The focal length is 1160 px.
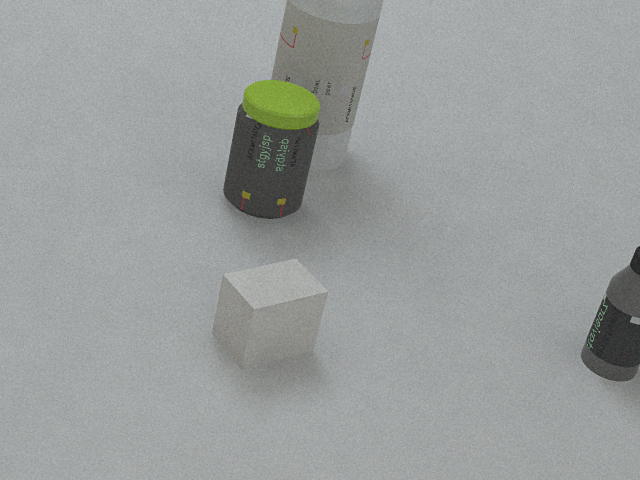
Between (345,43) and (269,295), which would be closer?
(269,295)

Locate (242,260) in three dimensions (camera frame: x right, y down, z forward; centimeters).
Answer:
(-6.5, 1.7, 97.3)

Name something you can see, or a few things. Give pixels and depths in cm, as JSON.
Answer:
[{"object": "block", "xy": [268, 313], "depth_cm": 83.6}]

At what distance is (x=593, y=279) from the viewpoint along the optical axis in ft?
3.48

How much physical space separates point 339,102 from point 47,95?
11.54 inches

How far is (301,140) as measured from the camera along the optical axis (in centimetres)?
99.3

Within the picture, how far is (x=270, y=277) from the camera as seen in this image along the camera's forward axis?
2.825 feet

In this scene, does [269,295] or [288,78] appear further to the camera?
[288,78]

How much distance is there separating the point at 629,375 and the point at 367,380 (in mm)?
224

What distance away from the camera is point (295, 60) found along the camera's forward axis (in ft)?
3.52

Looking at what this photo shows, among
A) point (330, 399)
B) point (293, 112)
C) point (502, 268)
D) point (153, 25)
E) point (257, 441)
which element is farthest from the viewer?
point (153, 25)

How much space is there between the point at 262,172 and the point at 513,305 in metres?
0.24

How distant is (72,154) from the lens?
1.06 metres

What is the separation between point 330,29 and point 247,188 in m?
0.17

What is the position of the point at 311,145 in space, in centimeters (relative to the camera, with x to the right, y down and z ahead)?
(-0.7, -8.2, 101.0)

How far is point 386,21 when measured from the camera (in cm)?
149.2

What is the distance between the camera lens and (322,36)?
1.05 m

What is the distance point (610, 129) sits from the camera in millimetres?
1350
